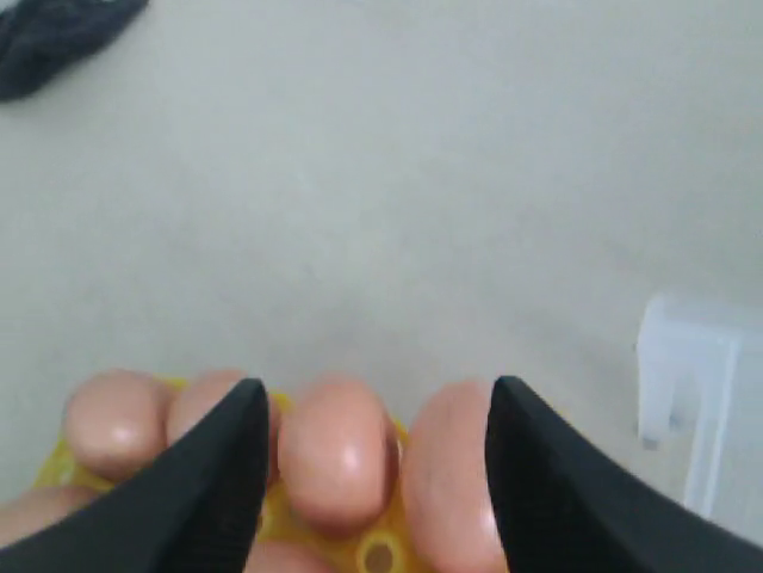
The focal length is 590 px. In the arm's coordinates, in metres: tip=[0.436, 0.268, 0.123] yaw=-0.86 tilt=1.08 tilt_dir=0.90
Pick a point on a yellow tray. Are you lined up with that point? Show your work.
Yellow tray: pixel (383, 549)
Spot straight below the gripper: (451, 544)
Gap right in the picture ≈ -0.025 m
Gap up in the picture ≈ 0.005 m
Picture right, in the arm's axes = (cos(yaw), sin(yaw)) = (cos(-0.86), sin(-0.86)) = (0.652, -0.758)
Picture up, in the arm's axes = (-sin(yaw), cos(yaw)) = (0.758, 0.652)
Move = gap right * picture right + gap up * picture up = -0.025 * (0.652, -0.758) + 0.005 * (0.758, 0.652) = (-0.013, 0.022) m
New position = tip + move = (0.436, 0.268) + (-0.013, 0.022) = (0.423, 0.290) m
Length of the move = sqrt((-0.013)^2 + 0.022^2) = 0.026 m
Lined up (within 0.02 m)? 0.026 >= 0.02, so no
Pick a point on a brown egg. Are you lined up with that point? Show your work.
Brown egg: pixel (115, 417)
Spot straight below the gripper: (451, 544)
Gap right in the picture ≈ -0.125 m
Gap up in the picture ≈ 0.054 m
Picture right, in the arm's axes = (cos(yaw), sin(yaw)) = (cos(-0.86), sin(-0.86)) = (0.652, -0.758)
Picture up, in the arm's axes = (-sin(yaw), cos(yaw)) = (0.758, 0.652)
Move = gap right * picture right + gap up * picture up = -0.125 * (0.652, -0.758) + 0.054 * (0.758, 0.652) = (-0.041, 0.130) m
New position = tip + move = (0.436, 0.268) + (-0.041, 0.130) = (0.395, 0.398) m
Length of the move = sqrt((-0.041)^2 + 0.130^2) = 0.136 m
Lined up (within 0.02 m)? 0.136 >= 0.02, so no
